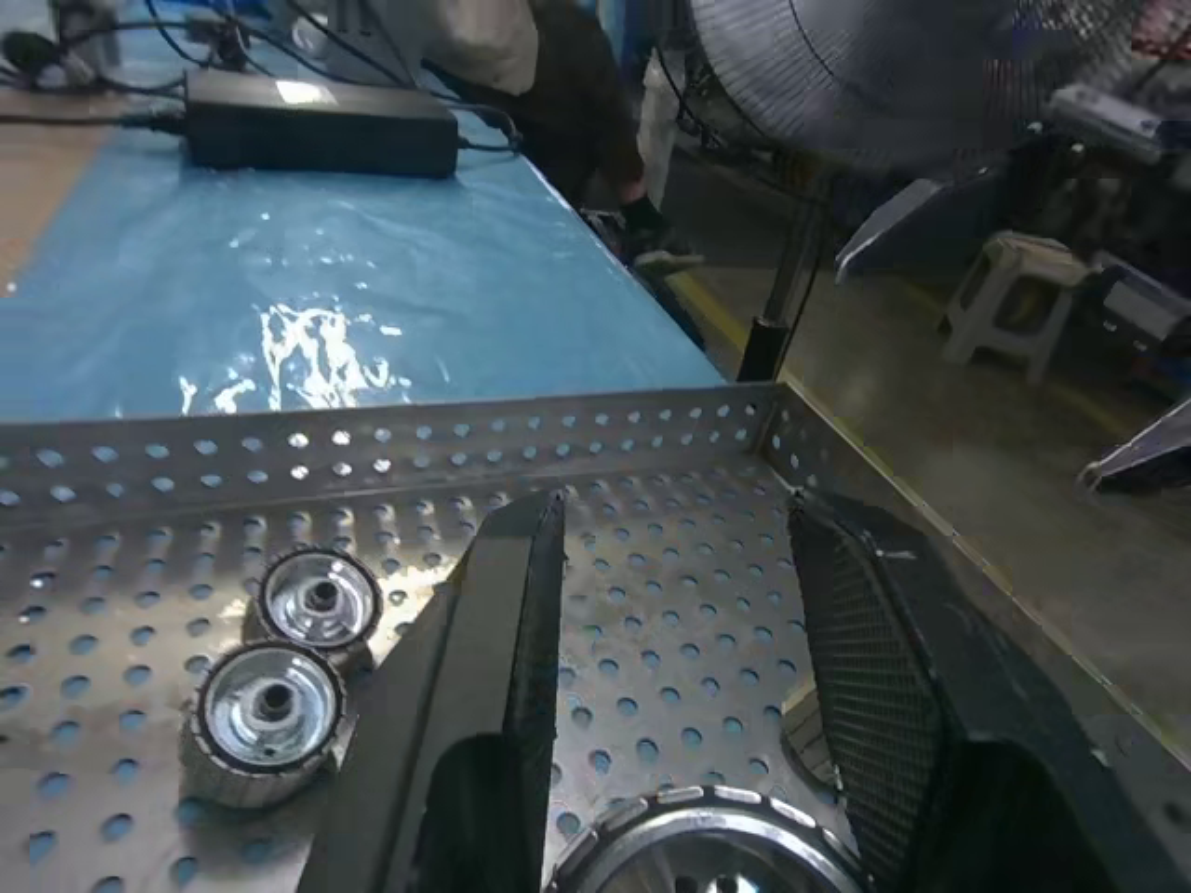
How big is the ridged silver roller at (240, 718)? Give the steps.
Physical span: about 3.6 cm
Endpoints: (190, 702), (330, 749)
Span in the image = sqrt((330 - 190)^2 + (749 - 702)^2) = 148 px
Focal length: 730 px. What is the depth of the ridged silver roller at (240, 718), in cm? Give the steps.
Depth = focal length * physical span / span in the image = 730 * 3.6 / 148 = 17.8 cm
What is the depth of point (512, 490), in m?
0.288
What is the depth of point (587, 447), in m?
0.307
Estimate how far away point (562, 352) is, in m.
0.388
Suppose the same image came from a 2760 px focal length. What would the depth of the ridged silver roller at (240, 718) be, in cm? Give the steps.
Depth = focal length * physical span / span in the image = 2760 * 3.6 / 148 = 67.1 cm
